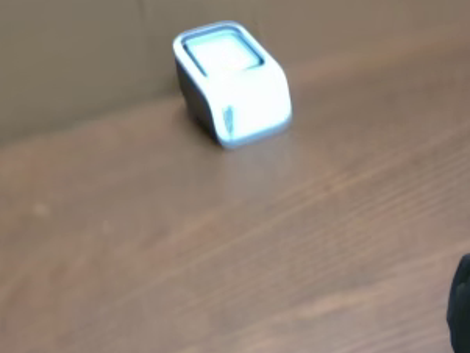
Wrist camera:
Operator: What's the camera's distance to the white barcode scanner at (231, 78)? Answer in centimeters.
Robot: 52.2 centimeters
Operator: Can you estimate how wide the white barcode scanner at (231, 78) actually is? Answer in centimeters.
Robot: 10.7 centimeters
